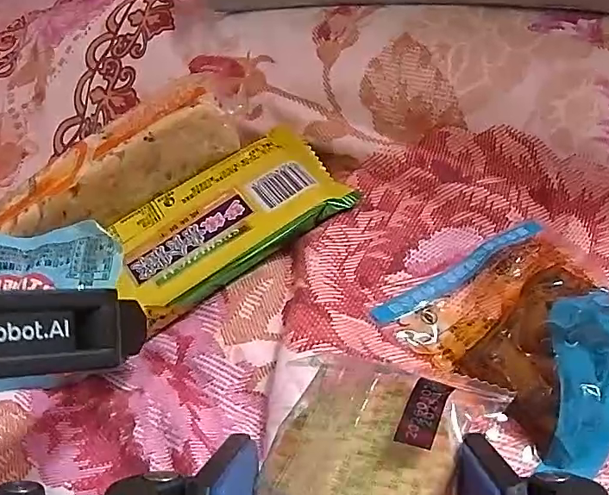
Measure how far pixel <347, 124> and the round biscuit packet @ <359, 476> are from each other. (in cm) approx 17.9 centimeters
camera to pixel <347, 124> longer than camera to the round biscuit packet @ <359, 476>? yes
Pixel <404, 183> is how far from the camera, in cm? I'd say 26.0 centimeters.
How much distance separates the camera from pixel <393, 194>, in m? Roughly 0.260 meters from the viewpoint.
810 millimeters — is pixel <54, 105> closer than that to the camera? yes
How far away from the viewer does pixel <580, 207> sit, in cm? Close to 23.9 centimeters.
